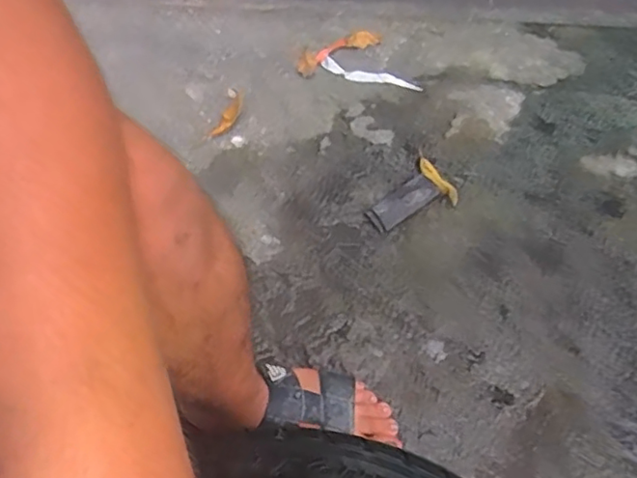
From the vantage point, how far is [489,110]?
102.1cm

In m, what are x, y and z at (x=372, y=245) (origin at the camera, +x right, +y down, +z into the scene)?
(0.077, 0.010, 0.863)

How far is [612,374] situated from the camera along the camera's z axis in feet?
2.44

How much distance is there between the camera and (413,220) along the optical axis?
888mm

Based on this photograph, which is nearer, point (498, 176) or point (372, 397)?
point (372, 397)

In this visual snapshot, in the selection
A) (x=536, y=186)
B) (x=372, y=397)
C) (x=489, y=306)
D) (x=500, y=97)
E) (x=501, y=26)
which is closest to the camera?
(x=372, y=397)

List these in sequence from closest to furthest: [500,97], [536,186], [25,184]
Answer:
[25,184], [536,186], [500,97]

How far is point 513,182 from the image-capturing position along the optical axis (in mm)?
930

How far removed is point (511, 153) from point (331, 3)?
538mm

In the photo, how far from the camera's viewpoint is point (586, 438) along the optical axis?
69.3 cm

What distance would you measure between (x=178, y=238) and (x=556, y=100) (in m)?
0.90

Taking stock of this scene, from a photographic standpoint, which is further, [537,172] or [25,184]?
[537,172]

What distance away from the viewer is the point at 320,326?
2.569 ft

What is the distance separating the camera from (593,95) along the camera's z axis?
3.503 ft

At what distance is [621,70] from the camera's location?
1113 millimetres

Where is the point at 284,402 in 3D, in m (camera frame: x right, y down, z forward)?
(-0.037, 0.177, 0.644)

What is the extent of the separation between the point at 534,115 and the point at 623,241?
0.28 meters

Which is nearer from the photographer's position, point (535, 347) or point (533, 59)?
point (535, 347)

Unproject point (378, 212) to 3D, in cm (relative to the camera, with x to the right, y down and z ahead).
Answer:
(9.0, -3.8, 89.3)

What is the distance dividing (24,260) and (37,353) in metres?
0.03

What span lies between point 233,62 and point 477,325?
0.67 metres

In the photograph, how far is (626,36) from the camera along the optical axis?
3.876 ft

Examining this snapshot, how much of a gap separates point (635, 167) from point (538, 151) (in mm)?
150
